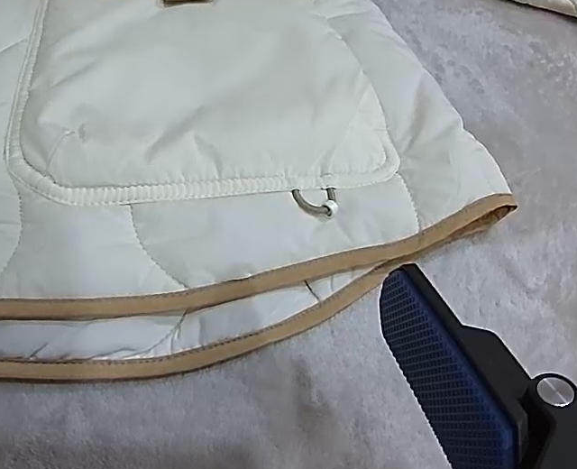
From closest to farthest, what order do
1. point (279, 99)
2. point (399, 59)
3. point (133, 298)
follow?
point (133, 298)
point (279, 99)
point (399, 59)

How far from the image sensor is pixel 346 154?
0.645ft

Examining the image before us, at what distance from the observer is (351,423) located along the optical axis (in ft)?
0.52

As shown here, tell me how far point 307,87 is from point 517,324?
12.3 cm

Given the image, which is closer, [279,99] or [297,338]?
[297,338]

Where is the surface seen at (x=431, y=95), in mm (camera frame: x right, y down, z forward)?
(64, -57, 233)

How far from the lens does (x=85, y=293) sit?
14.1cm

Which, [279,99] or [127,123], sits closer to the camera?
[127,123]

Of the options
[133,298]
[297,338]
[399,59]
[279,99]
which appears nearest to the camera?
[133,298]

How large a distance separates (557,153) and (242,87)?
202 millimetres

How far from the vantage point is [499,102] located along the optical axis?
31.8cm

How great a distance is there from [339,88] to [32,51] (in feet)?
0.41

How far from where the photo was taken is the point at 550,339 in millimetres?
197

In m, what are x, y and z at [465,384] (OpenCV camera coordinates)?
(0.030, 0.025, 0.087)

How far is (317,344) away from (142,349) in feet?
0.17

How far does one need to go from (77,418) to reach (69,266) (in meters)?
0.04

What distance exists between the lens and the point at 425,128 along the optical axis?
0.22 meters

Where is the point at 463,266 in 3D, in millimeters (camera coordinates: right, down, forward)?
(67, 14, 207)

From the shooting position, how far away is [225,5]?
24.2 cm

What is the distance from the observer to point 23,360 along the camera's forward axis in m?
0.14

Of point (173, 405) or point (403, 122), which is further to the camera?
point (403, 122)

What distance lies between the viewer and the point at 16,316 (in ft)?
0.43
